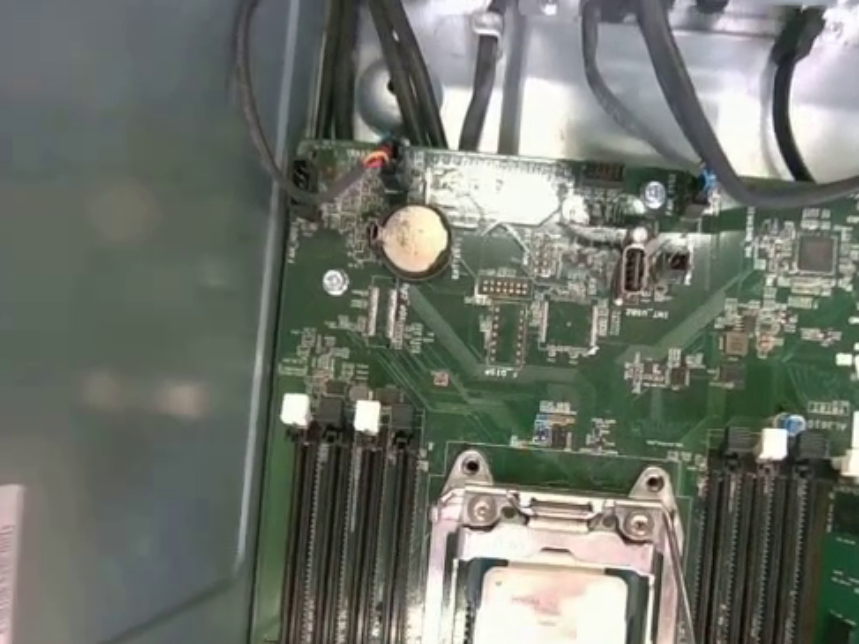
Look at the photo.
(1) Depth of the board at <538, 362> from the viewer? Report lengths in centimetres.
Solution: 21 cm.
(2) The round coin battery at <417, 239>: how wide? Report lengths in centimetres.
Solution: 2 cm.
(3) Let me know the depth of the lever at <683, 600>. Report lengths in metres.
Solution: 0.21 m.
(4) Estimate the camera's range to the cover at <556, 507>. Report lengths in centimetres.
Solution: 21 cm.
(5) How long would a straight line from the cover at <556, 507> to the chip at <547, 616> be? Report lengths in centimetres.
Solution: 3 cm.
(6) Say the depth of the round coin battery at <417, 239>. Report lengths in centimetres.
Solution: 21 cm.
